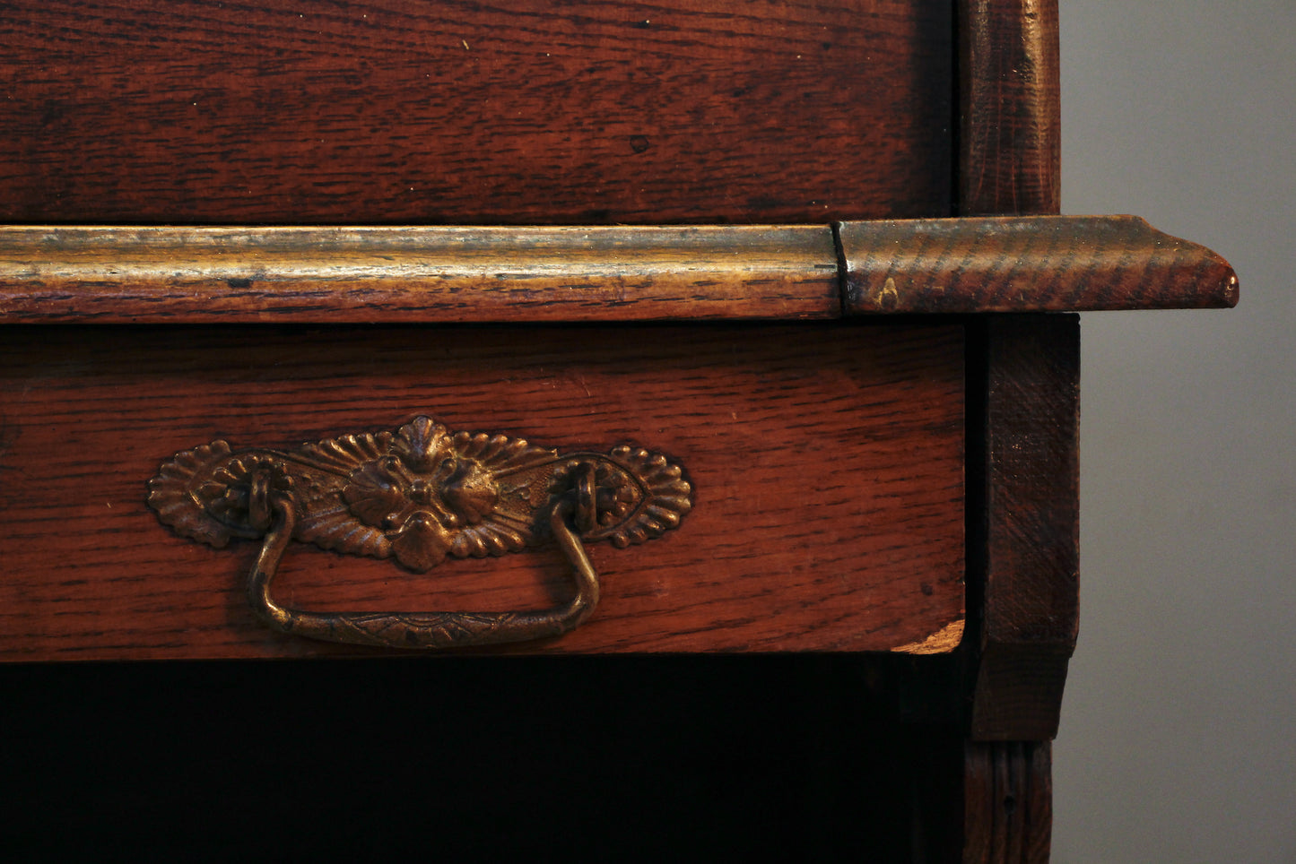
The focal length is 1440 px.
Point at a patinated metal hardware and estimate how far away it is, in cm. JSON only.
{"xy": [421, 518], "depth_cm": 33.5}
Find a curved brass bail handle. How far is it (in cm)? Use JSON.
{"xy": [419, 622], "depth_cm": 33.3}
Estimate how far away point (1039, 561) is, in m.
0.338
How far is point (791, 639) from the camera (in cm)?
33.9
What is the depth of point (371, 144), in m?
0.333
